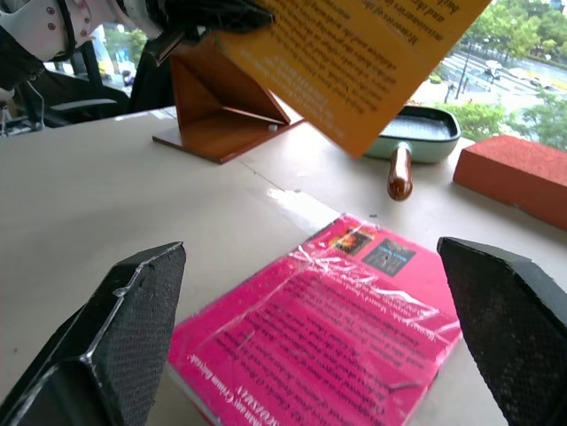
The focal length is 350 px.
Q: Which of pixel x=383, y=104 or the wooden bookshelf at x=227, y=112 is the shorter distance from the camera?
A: pixel x=383, y=104
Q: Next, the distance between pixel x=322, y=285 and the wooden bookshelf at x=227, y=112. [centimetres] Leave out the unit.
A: 51.2
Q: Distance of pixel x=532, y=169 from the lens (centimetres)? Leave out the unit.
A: 42.2
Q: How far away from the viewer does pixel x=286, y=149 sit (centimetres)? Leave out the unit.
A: 57.7
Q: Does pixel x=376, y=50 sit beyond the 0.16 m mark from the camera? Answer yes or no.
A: yes
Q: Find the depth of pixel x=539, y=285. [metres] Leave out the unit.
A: 0.066
